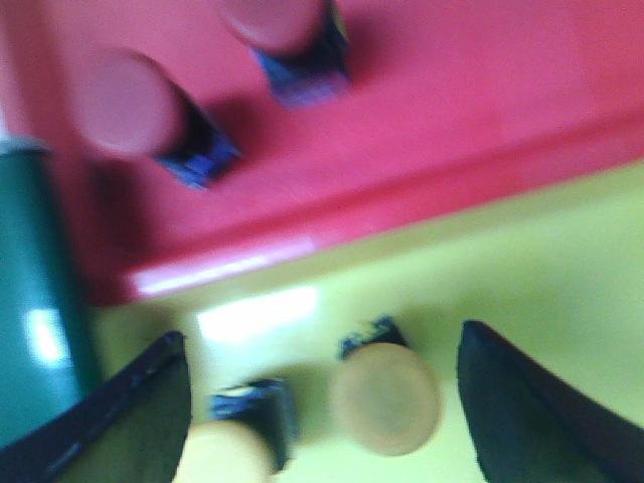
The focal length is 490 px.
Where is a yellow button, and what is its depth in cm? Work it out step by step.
Location: (385, 392)
Opposite edges: (343, 362), (431, 433)
Apparent size = √((431 - 343)² + (433 - 362)²) = 113 px
True size ≈ 3.7 cm
Distance from the camera = focal length × true size / apparent size = 490 × 3.7 / 113 = 16.0 cm
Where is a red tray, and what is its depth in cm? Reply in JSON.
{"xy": [479, 103], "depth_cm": 23.9}
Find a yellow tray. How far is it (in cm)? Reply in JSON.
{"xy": [544, 266], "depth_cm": 23.4}
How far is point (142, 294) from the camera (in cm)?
22.5
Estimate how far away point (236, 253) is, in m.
0.221
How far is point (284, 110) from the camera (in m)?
0.251
